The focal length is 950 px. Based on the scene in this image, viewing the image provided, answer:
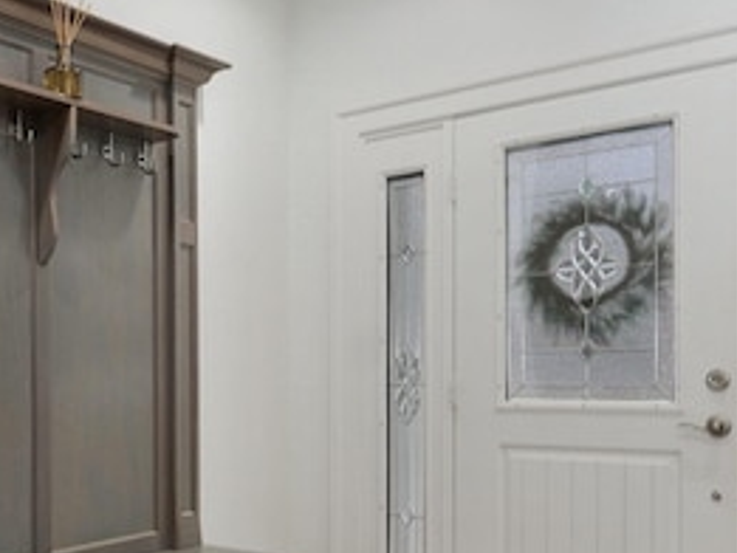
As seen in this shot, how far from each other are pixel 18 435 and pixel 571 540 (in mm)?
1947

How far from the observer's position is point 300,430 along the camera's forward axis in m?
3.98

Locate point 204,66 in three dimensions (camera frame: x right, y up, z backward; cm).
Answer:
(-60, 76, -351)

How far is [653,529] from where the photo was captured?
3.34m

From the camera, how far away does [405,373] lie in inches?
151

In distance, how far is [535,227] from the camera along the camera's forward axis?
362 cm

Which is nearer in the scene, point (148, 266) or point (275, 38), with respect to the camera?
point (148, 266)

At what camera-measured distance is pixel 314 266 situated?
4.01 meters

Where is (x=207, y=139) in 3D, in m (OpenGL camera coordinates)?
(-0.62, 0.52, -3.64)

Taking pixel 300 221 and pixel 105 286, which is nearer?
pixel 105 286

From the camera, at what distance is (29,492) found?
2715mm

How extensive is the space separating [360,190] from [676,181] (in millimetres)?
1147

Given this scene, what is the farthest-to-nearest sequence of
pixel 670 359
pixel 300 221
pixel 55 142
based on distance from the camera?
pixel 300 221 → pixel 670 359 → pixel 55 142

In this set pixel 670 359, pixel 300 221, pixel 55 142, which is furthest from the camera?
pixel 300 221

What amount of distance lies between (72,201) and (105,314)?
0.39 m

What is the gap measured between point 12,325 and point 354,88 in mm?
1835

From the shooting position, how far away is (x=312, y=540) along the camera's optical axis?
3916 millimetres

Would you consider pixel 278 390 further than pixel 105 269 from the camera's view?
Yes

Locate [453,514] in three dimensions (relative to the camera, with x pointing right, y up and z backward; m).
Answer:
(0.31, -0.90, -3.65)

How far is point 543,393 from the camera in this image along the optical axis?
3.56 m

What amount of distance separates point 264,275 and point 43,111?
4.35ft

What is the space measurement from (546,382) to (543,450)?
241 mm

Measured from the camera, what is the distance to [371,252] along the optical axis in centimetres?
391
